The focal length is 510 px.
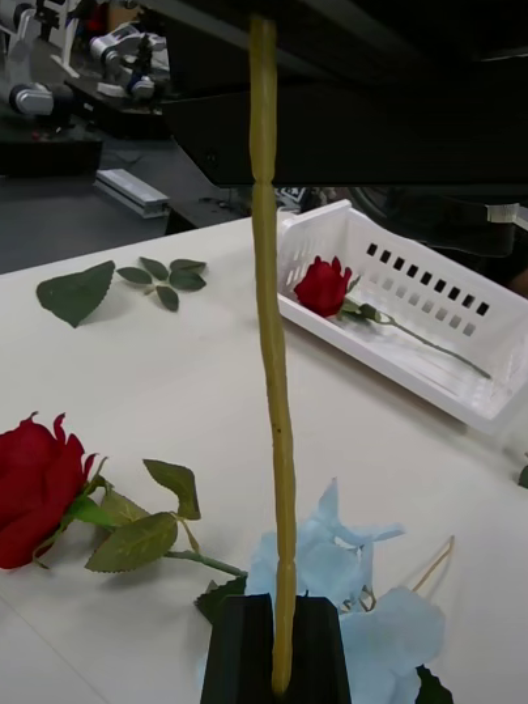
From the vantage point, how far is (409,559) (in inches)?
17.07

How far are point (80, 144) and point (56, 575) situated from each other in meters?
2.83

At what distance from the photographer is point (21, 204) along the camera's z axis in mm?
2401

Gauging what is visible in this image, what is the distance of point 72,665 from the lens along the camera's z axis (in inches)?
11.49

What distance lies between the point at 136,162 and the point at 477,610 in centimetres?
336.2

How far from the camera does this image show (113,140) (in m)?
3.49

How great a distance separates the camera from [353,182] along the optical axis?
0.10 meters

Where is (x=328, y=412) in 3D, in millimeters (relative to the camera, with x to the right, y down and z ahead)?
(71, 67, 563)

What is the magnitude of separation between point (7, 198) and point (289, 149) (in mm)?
2674

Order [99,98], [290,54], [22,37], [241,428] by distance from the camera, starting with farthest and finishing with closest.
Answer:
[99,98] > [22,37] > [241,428] > [290,54]

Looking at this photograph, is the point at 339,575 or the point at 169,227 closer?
the point at 339,575

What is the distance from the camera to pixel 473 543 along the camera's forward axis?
472mm

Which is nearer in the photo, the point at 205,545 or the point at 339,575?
the point at 339,575

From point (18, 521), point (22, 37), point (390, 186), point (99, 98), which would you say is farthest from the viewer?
point (99, 98)

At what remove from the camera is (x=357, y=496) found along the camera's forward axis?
474 mm

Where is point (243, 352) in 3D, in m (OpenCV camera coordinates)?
(-0.023, 0.001, 0.604)

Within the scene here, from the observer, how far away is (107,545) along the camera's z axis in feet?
1.06

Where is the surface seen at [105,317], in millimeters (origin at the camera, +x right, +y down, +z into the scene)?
(-174, -38, 568)

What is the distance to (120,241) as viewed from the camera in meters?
2.42

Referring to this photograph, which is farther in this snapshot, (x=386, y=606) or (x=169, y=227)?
(x=169, y=227)

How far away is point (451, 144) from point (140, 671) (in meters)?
0.33

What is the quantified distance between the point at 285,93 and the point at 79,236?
2.43m

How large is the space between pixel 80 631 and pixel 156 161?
350.6cm
